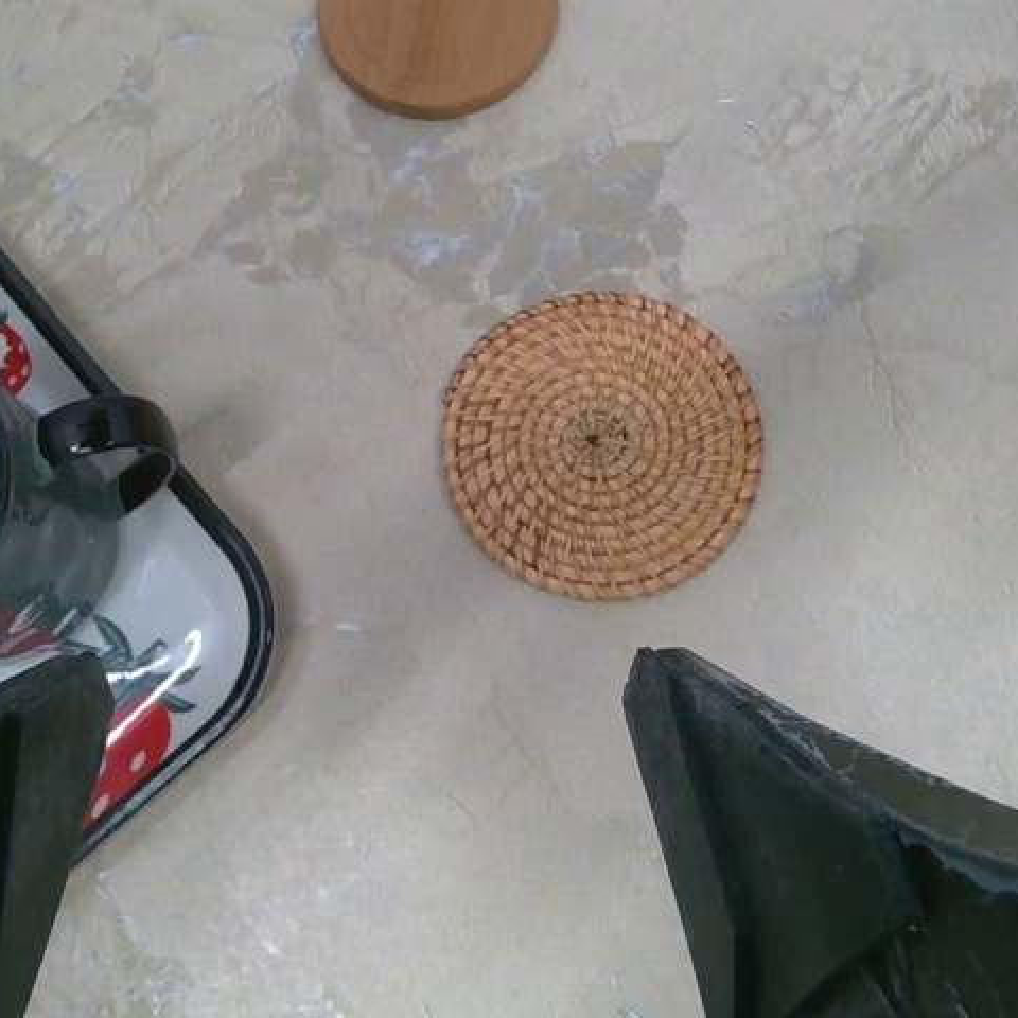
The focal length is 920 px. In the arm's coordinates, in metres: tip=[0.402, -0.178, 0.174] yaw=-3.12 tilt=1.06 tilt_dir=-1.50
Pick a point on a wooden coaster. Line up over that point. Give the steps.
Wooden coaster: pixel (433, 58)
Going straight down, the gripper lands at: (433, 701)
Gap right in the image: about 0.002 m
Gap up in the image: about 0.233 m
Image right, in the arm's axes = (cos(yaw), sin(yaw)) = (cos(-3.12), sin(-3.12)) = (-1.000, -0.022)
Image up, in the arm's axes = (-sin(yaw), cos(yaw)) = (0.022, -1.000)
Move = gap right * image right + gap up * image up = 0.002 * (-1.000, -0.022) + 0.233 * (0.022, -1.000) = (0.003, -0.233) m
New position = tip + move = (0.402, -0.178) + (0.003, -0.233) = (0.405, -0.411) m
Distance to move = sqrt(0.003^2 + (-0.233)^2) = 0.233 m
Already lined up (within 0.02 m)? 0.233 >= 0.02, so no
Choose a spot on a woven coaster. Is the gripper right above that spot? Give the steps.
Woven coaster: pixel (601, 423)
Going straight down, the gripper lands at: (433, 701)
Gap right in the image: about 0.058 m
Gap up in the image: about 0.092 m
Image right, in the arm's axes = (cos(yaw), sin(yaw)) = (cos(-3.12), sin(-3.12)) = (-1.000, -0.022)
Image up, in the arm's axes = (-sin(yaw), cos(yaw)) = (0.022, -1.000)
Move = gap right * image right + gap up * image up = 0.058 * (-1.000, -0.022) + 0.092 * (0.022, -1.000) = (-0.056, -0.093) m
New position = tip + move = (0.402, -0.178) + (-0.056, -0.093) = (0.346, -0.271) m
Distance to move = sqrt((-0.056)^2 + (-0.093)^2) = 0.109 m
Lined up (within 0.02 m)? 0.109 >= 0.02, so no
